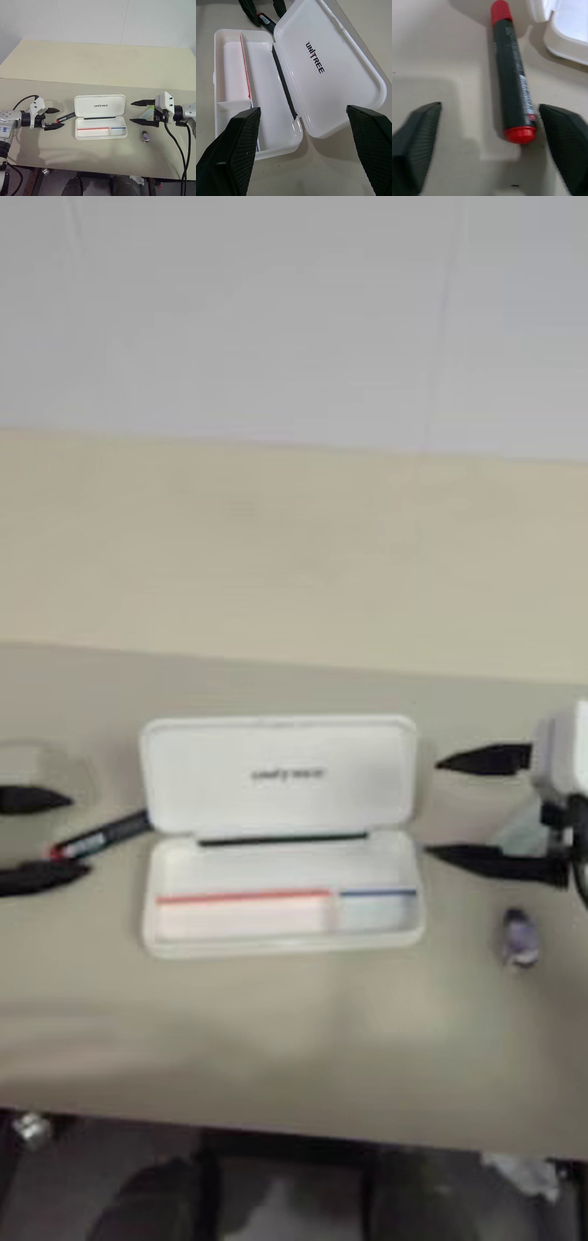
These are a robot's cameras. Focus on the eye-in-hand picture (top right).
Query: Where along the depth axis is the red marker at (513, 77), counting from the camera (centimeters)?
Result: 10.1
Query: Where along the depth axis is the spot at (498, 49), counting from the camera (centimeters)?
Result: 11.4
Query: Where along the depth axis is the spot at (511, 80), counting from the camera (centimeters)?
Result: 10.0
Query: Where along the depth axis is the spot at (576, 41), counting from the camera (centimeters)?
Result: 10.6
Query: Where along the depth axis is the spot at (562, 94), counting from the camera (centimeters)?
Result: 11.4
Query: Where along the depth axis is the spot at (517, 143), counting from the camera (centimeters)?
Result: 9.5
